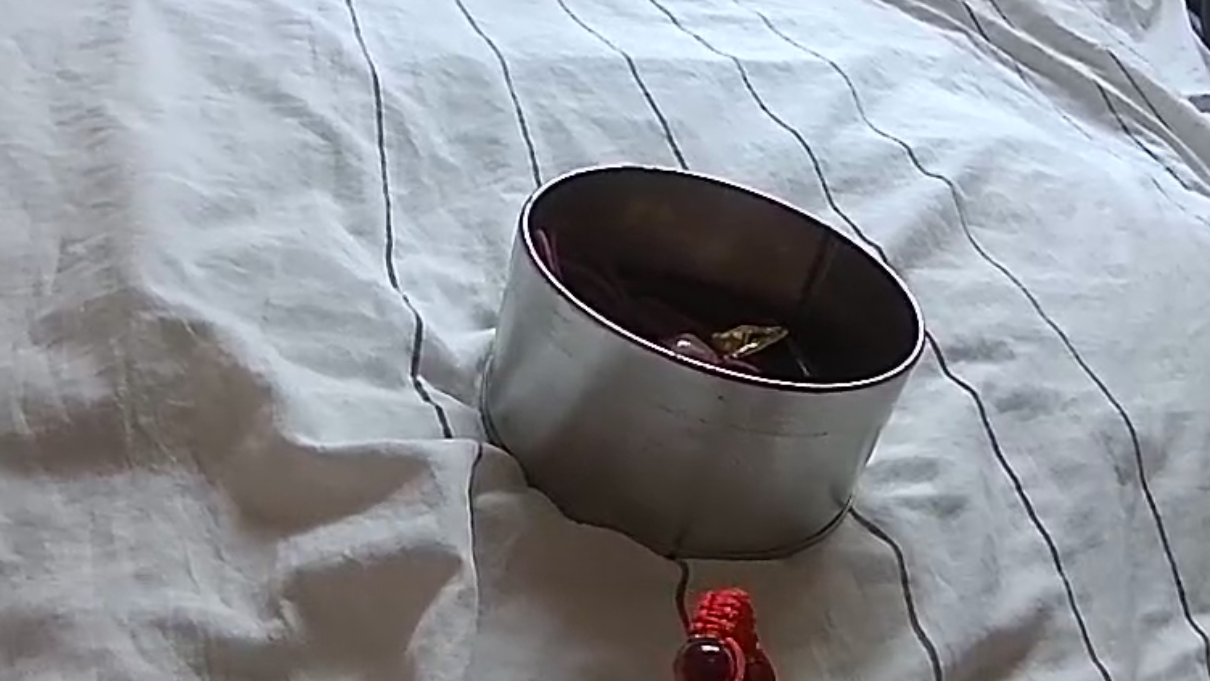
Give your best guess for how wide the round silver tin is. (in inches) 3.5 inches
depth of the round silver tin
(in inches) 7.6 inches
